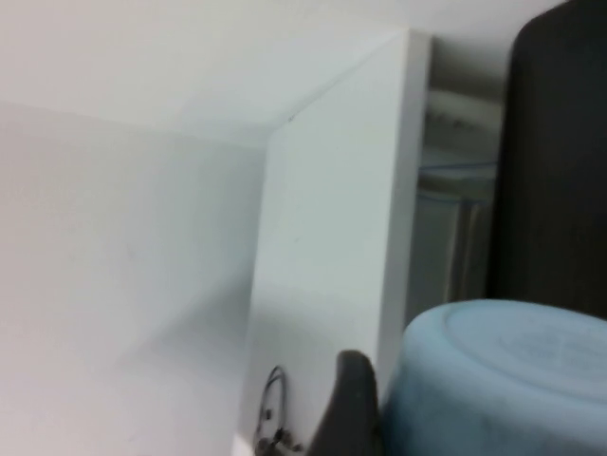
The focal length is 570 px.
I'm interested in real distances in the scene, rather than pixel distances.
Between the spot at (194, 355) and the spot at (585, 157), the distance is 32.1in.
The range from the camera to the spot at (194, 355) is 43.6in.
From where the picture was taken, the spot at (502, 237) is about 23.4in away.
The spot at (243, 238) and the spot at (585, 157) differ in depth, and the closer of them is the spot at (585, 157).
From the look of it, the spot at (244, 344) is 44.7in from the camera.
